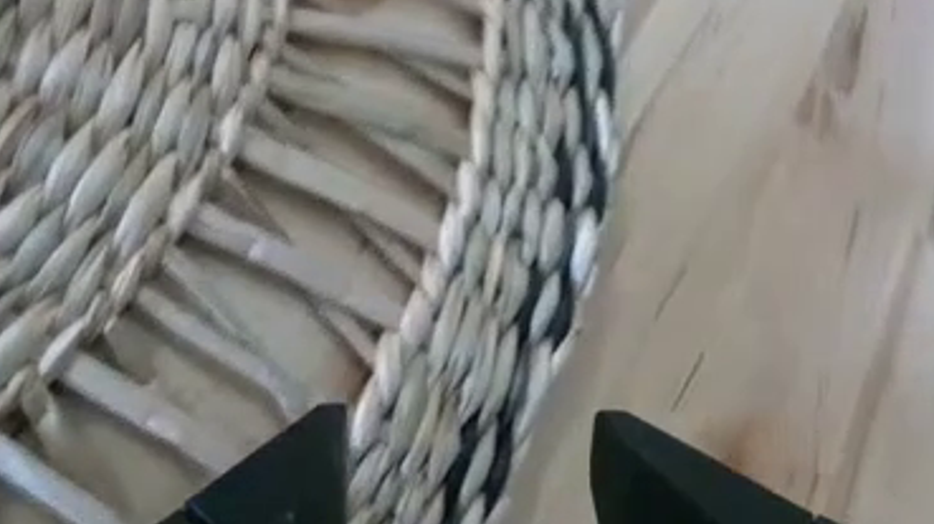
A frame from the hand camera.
Q1. I want to touch the woven basket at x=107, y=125. How should I move, in my own frame in cm? No need to be exact.
A1. left 5 cm; up 4 cm; forward 2 cm

